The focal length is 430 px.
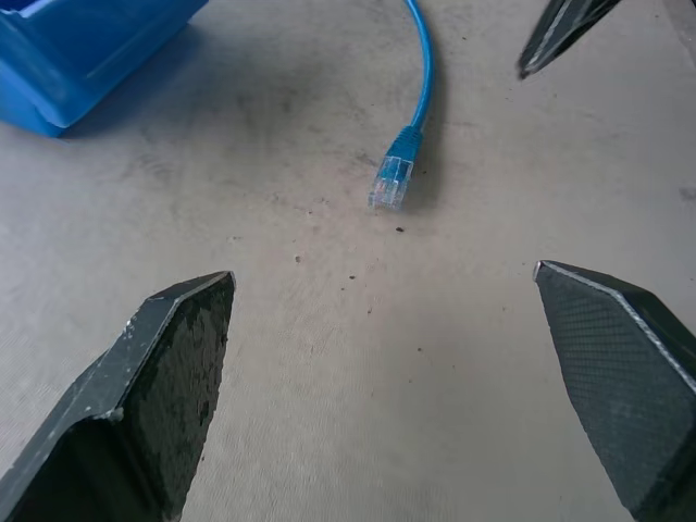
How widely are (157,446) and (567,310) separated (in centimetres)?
7.7

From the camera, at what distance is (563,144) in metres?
0.179

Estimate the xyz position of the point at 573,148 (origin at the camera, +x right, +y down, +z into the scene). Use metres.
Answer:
(0.094, -0.048, 0.178)

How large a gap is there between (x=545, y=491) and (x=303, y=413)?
0.063 meters

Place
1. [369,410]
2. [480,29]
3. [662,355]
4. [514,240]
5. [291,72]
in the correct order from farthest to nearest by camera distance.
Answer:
1. [480,29]
2. [291,72]
3. [514,240]
4. [369,410]
5. [662,355]

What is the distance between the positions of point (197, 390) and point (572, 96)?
0.671ft

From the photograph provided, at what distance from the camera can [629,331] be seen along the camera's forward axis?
0.221ft

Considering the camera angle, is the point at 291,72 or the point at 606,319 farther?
the point at 291,72

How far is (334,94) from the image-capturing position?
0.183 meters

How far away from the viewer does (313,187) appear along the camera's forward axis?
0.154 metres

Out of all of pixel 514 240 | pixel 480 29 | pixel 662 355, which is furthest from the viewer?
pixel 480 29

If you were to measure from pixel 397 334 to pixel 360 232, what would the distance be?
38mm

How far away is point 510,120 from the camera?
7.24 inches

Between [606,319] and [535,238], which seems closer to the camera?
[606,319]

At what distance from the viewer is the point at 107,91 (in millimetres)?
136

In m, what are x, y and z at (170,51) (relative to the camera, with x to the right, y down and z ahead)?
(-0.079, -0.094, 0.188)

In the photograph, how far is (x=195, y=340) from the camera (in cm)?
7.7

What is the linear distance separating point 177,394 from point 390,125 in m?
0.139

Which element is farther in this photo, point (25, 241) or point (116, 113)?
point (116, 113)

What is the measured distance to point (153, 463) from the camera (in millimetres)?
61

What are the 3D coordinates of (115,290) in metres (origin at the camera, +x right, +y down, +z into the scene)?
(-0.068, 0.008, 0.124)

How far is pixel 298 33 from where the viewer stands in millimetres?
205

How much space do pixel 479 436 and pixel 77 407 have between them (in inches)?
3.66
